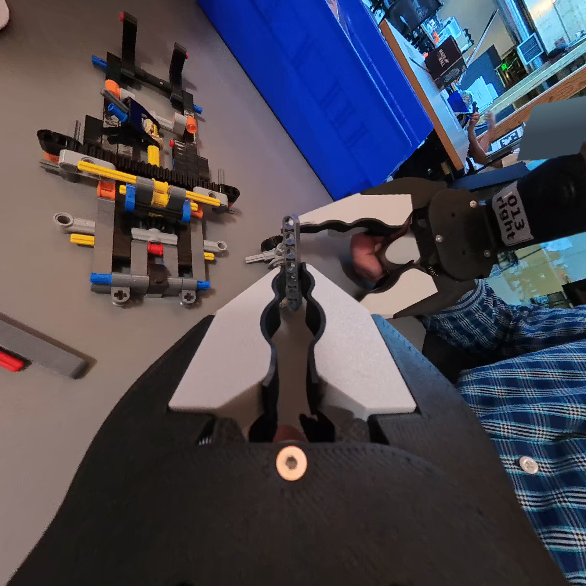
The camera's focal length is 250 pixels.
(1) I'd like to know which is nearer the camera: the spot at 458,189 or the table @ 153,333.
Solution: The table @ 153,333.
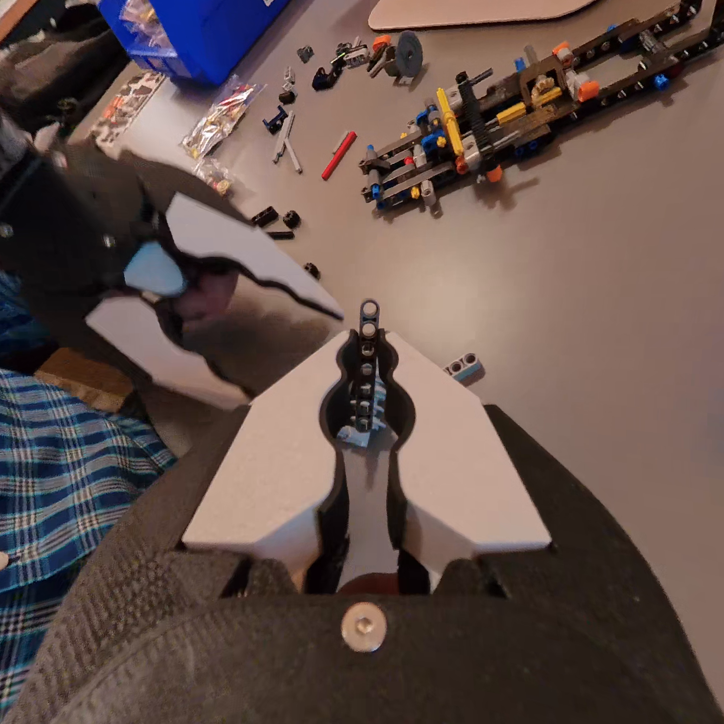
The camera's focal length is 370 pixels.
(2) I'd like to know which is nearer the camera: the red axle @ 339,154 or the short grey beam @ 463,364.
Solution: The short grey beam.
